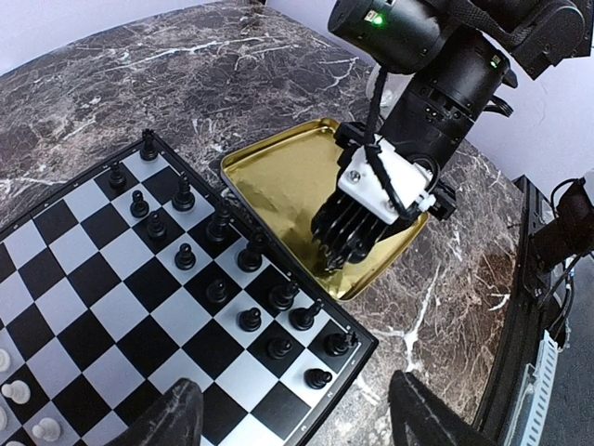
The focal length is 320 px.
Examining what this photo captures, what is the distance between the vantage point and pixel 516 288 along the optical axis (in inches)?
13.65

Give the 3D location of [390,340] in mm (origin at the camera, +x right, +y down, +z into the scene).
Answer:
(89, 103, 260)

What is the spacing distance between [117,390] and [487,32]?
31.9cm

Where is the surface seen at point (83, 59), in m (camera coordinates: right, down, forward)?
(-0.286, -0.229, 0.336)

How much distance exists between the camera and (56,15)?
31.6 cm

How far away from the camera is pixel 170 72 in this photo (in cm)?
36.4

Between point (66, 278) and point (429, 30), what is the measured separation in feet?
0.950

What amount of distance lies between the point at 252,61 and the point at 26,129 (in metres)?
0.321

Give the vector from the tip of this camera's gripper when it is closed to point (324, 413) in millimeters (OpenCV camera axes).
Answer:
(22, 80, 105)

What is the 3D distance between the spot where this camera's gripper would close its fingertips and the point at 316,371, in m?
0.128

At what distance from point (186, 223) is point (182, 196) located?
22mm

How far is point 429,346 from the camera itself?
0.267 meters

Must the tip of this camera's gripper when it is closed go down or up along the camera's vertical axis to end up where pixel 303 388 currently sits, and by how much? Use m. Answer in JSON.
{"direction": "down", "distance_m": 0.061}

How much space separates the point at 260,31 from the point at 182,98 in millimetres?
256

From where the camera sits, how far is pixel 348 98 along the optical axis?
0.444 meters

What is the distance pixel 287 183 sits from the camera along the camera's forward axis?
317mm

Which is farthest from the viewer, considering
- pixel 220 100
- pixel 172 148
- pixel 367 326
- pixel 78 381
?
pixel 220 100

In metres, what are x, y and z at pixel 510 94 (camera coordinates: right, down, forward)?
(0.413, -0.242, 0.462)

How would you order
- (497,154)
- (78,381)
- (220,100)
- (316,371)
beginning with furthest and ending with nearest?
1. (497,154)
2. (220,100)
3. (316,371)
4. (78,381)

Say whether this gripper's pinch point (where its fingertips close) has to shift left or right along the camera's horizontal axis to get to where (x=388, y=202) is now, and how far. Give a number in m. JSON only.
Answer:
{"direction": "right", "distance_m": 0.049}

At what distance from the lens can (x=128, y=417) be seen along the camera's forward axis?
0.158 metres

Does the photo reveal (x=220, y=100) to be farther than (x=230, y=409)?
Yes

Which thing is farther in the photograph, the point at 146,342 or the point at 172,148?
the point at 172,148

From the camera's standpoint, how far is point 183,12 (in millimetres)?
470

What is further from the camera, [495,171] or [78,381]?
[495,171]

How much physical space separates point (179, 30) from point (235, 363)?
0.489 metres

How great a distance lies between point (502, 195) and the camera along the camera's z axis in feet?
1.481
